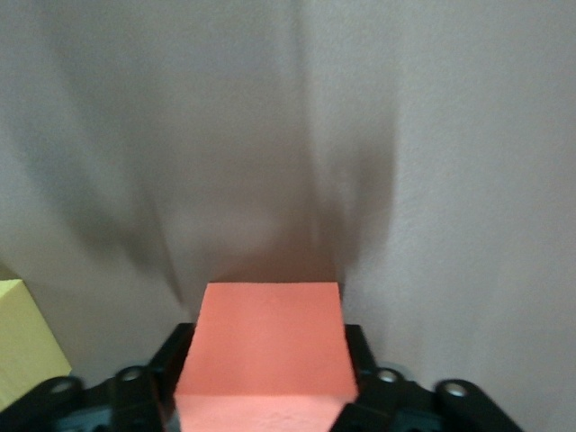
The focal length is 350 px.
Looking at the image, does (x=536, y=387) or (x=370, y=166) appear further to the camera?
(x=536, y=387)

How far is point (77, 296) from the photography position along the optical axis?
170mm

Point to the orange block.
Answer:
(266,351)

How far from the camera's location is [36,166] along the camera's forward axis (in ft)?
0.459

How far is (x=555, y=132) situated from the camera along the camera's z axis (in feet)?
0.437

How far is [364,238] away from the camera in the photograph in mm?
154

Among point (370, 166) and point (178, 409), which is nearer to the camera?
point (178, 409)

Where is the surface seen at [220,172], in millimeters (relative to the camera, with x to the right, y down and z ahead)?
(-28, -19, 141)

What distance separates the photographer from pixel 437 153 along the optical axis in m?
0.137

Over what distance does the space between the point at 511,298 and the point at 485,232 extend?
0.043m

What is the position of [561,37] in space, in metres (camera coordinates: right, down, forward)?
(0.092, -0.062, 0.119)

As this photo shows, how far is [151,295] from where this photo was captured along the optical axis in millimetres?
169

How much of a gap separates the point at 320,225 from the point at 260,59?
0.070 meters

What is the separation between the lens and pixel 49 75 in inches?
4.90

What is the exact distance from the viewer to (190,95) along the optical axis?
0.419ft

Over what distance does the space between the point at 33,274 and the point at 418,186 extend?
0.590ft

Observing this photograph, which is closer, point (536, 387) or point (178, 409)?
point (178, 409)

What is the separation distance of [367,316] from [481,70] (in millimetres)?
118
